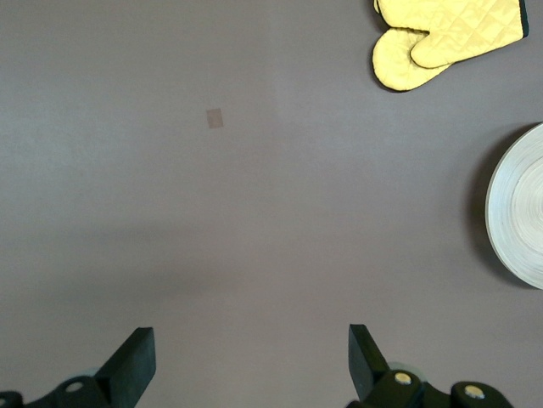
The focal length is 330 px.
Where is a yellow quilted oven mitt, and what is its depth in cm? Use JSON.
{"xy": [396, 71], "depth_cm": 52.1}
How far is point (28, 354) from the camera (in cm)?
56.8
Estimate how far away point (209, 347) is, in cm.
58.1
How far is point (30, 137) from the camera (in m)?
0.524
